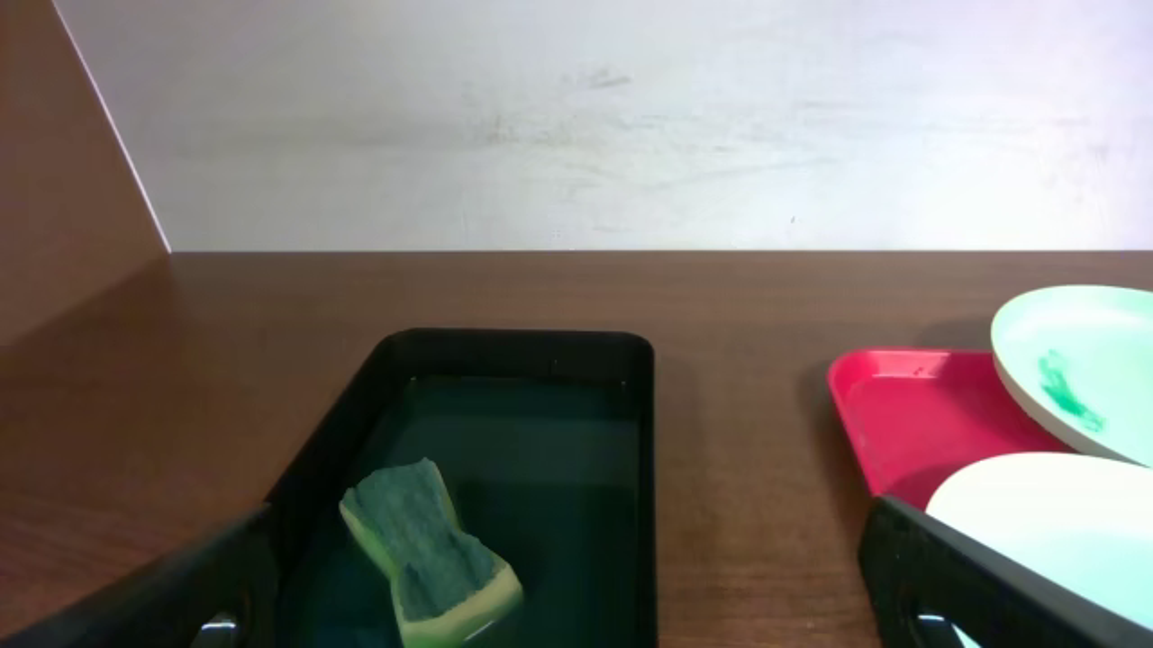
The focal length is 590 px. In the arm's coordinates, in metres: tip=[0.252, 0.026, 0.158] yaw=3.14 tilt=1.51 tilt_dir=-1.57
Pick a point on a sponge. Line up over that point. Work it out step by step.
Sponge: at (454, 585)
Where the gripper would land: below the picture
Offset right in the picture ~ -0.060 m
Offset up in the picture ~ 0.100 m
Picture right, in the arm's axes = (cos(yaw), sin(yaw)) = (cos(3.14), sin(3.14)) = (-1.000, 0.002)
Picture up, in the arm's axes = (-sin(yaw), cos(yaw)) = (-0.002, -1.000)
Move = offset right * picture right + offset up * picture up = -0.060 * (-1.000, 0.002) + 0.100 * (-0.002, -1.000) = (0.060, -0.100) m
Target = tip + move = (0.252, 0.026) + (0.060, -0.100) = (0.312, -0.074) m
Distance to move = sqrt(0.060**2 + (-0.100)**2) = 0.117 m
Lined up before moving (within 0.02 m)? 0.117 >= 0.02, so no
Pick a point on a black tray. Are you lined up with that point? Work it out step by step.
Black tray: at (510, 404)
Where the gripper would land: below the picture
Offset right in the picture ~ -0.053 m
Offset up in the picture ~ 0.255 m
Picture right, in the arm's axes = (cos(yaw), sin(yaw)) = (cos(3.14), sin(3.14)) = (-1.000, 0.002)
Picture up, in the arm's axes = (-sin(yaw), cos(yaw)) = (-0.002, -1.000)
Move = offset right * picture right + offset up * picture up = -0.053 * (-1.000, 0.002) + 0.255 * (-0.002, -1.000) = (0.052, -0.255) m
Target = tip + move = (0.252, 0.026) + (0.052, -0.255) = (0.304, -0.229) m
Distance to move = sqrt(0.052**2 + (-0.255)**2) = 0.260 m
Lined up (within 0.02 m)? 0.260 >= 0.02, so no
